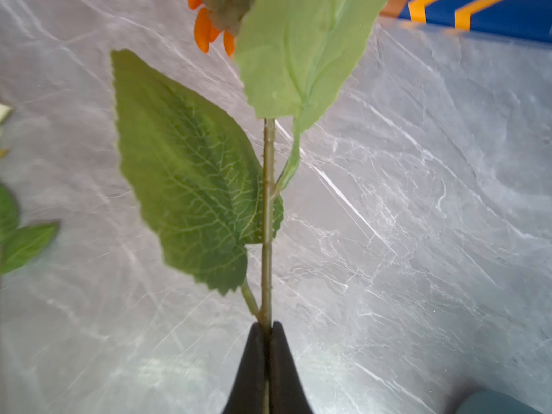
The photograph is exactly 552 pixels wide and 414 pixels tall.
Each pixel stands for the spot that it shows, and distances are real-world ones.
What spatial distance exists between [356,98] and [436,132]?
11.8cm

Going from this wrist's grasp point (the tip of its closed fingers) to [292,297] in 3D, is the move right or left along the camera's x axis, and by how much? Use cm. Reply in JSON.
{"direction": "right", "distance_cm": 2.0}

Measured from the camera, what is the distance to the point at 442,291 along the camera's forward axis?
0.265m

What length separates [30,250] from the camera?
20.0 centimetres

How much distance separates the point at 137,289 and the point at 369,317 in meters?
0.231

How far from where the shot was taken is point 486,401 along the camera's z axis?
0.227 meters

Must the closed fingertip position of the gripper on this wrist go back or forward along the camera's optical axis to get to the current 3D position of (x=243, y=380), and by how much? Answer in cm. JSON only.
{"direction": "back", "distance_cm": 2.9}

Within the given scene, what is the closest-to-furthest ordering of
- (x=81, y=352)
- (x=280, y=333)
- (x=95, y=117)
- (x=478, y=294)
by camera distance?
(x=280, y=333) → (x=81, y=352) → (x=95, y=117) → (x=478, y=294)

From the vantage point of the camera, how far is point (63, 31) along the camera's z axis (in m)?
0.264

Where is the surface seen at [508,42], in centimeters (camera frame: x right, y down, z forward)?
(38.2, -25.3, 39.4)

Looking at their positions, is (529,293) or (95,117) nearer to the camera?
(95,117)

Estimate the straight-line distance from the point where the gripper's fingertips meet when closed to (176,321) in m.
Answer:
0.156

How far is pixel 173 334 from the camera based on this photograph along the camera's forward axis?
0.691ft

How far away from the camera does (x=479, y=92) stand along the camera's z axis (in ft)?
1.156

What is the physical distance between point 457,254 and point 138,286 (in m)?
0.348

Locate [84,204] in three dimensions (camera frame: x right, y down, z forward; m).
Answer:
(-0.192, -0.002, 0.223)

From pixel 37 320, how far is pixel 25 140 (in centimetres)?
16.9

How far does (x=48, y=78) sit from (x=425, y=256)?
0.466m

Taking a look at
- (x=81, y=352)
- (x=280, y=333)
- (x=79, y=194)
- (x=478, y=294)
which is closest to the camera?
(x=280, y=333)

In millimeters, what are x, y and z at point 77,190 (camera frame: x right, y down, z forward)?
(-200, -16, 225)

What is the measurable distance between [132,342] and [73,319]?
0.055 m

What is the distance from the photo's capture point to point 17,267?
0.198 m

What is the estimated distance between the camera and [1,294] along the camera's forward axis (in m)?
0.194

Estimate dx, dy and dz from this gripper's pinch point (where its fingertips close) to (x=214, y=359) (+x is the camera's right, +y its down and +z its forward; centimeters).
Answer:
(-5.2, 8.1, 11.7)

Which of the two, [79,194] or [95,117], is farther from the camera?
[95,117]

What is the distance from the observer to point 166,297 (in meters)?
0.217

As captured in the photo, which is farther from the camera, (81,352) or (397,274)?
(397,274)
